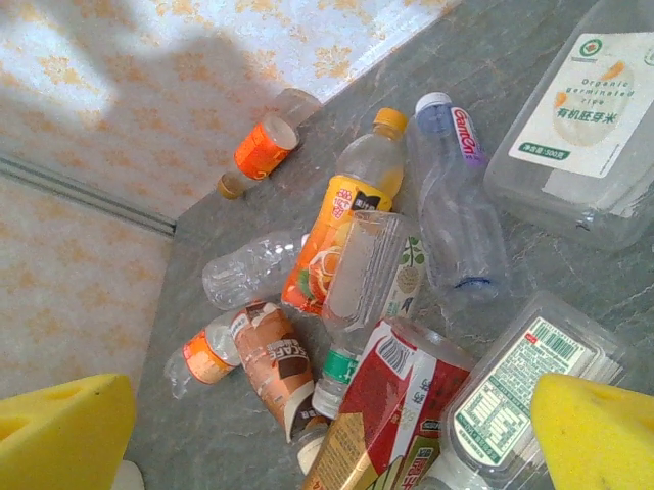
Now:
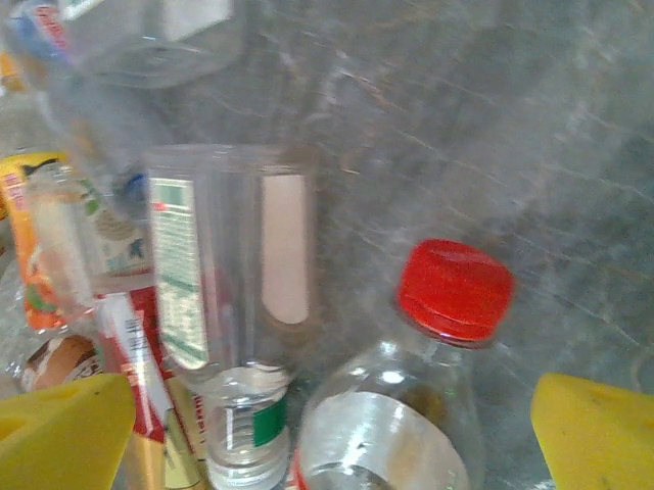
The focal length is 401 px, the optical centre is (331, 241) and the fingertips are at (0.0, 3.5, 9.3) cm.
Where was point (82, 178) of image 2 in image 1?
[411, 235]
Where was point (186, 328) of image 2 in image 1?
[495, 430]
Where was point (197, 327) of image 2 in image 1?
[510, 439]
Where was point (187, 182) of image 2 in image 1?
[582, 349]
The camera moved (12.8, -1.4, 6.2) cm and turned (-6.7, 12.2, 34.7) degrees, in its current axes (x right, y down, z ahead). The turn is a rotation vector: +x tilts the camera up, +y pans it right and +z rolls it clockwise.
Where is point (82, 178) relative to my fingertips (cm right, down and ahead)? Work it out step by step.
Same point in image 1: (411, 235)
Lens distortion: small
With the camera's turn undone = (411, 235) rotated by (6.7, -12.2, -34.7) degrees = (299, 171)
Disparity in x = 299 − 82 = 217 px
Pixels from centre = 299 − 331 = -32 px
Depth = (focal length × move right − pixels from centre × move ahead) / disparity = (401 × 12.8 − (-32) × 6.2) / 217 = (5132.8 − (-198.4)) / 217 = 5331.2 / 217 = 24.6 cm
Right of the camera ≈ -15.5 cm
Down from the camera ≈ -4.0 cm
Offset = (right, down, depth) − fingertips = (-15.5, -4.0, 24.6) − (0.0, 3.5, 9.3) = (-15.5, -7.5, 15.3) cm
Would closing now pinch that exact spot? no
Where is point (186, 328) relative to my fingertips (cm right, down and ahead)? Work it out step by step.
Same point in image 1: (495, 430)
Lens distortion: small
With the camera's turn undone = (495, 430) rotated by (6.7, -12.2, -34.7) degrees = (458, 278)
Disparity in x = 458 − 186 = 272 px
Pixels from centre = 458 − 331 = 127 px
Depth = (focal length × move right − pixels from centre × move ahead) / disparity = (401 × 12.8 − 127 × 6.2) / 272 = (5132.8 − 787.4) / 272 = 4345.4 / 272 = 16.0 cm
Right of the camera = (x − centre x) × depth / focal length = (186 − 331) × 16.0 / 401 = -5.8 cm
Down from the camera = (y − centre y) × depth / focal length = (328 − 241) × 16.0 / 401 = 3.5 cm
Offset = (right, down, depth) − fingertips = (-5.8, 3.5, 16.0) − (0.0, 3.5, 9.3) = (-5.8, 0.0, 6.7) cm
Would closing now pinch that exact spot? no
